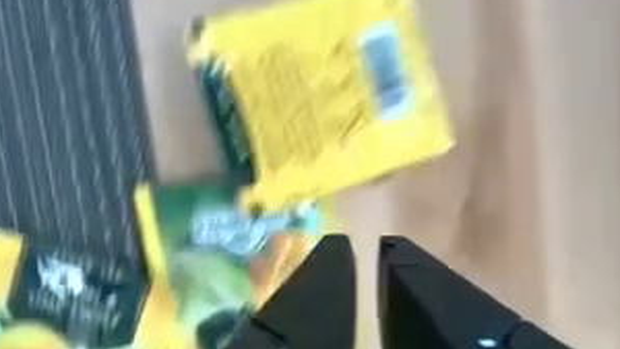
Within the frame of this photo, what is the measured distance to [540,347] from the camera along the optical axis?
0.070 m

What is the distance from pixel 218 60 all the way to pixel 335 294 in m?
0.150

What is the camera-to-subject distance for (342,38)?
222mm

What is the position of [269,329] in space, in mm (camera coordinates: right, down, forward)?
(-4, 17, 73)

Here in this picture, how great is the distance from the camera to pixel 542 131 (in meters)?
0.238

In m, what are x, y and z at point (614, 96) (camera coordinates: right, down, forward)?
(0.109, -0.028, 0.239)

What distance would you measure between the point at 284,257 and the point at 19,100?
100 millimetres

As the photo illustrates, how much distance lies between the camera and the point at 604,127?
24.0cm

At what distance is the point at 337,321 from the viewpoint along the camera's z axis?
7.5 centimetres

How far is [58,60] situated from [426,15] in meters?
0.122

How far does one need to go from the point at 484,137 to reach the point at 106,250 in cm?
13.5

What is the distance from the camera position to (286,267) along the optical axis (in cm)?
23.0

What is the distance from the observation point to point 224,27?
0.715ft

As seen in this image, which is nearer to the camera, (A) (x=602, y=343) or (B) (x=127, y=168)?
(B) (x=127, y=168)

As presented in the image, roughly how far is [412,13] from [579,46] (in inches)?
2.43

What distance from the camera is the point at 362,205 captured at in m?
0.234

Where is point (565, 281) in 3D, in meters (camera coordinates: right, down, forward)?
(0.094, 0.039, 0.248)

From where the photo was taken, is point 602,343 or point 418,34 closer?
point 418,34

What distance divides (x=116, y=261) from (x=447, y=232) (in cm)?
11.5

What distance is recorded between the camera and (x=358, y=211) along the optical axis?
9.22 inches
